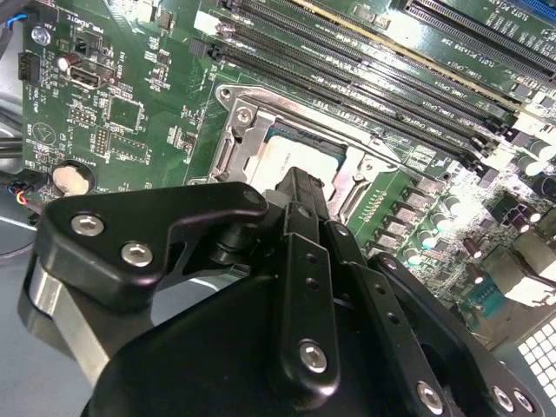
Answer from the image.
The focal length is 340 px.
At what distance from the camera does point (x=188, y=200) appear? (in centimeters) 9.3 centimeters
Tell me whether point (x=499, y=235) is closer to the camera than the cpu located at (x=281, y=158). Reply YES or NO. NO
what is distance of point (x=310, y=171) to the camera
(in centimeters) 18.3 centimeters
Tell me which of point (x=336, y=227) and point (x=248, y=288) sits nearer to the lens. point (x=248, y=288)
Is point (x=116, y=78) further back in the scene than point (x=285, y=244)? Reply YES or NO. YES
